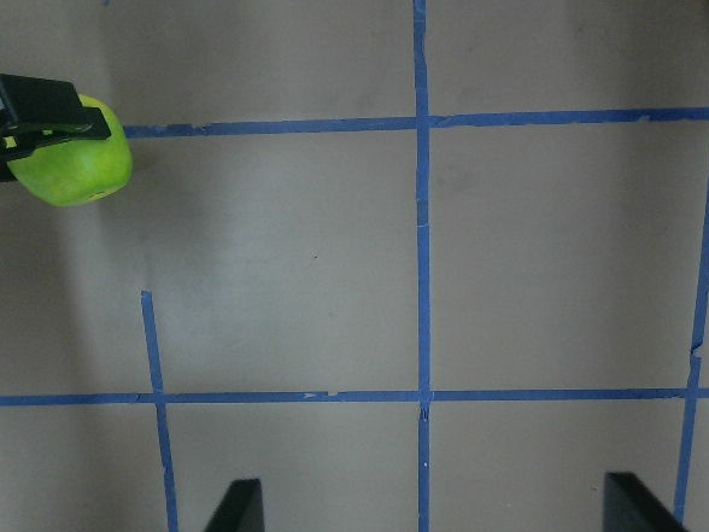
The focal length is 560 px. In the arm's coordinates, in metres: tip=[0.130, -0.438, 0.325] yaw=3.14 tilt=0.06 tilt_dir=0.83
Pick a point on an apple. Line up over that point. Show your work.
Apple: at (76, 171)
Going straight down, the gripper lands at: (419, 293)
Offset right in the image: about -0.243 m
Offset up in the image: about 0.107 m
Image right, in the arm's axes = (cos(yaw), sin(yaw)) = (cos(3.14), sin(3.14)) = (-1.000, 0.002)
Image up, in the arm's axes = (-sin(yaw), cos(yaw)) = (-0.002, -1.000)
Move = offset right * image right + offset up * image up = -0.243 * (-1.000, 0.002) + 0.107 * (-0.002, -1.000) = (0.243, -0.107) m
Target = tip + move = (0.130, -0.438) + (0.243, -0.107) = (0.373, -0.545) m
Length of the move = sqrt(0.243^2 + (-0.107)^2) = 0.266 m
Lined up already (within 0.02 m)? 0.266 >= 0.02, so no
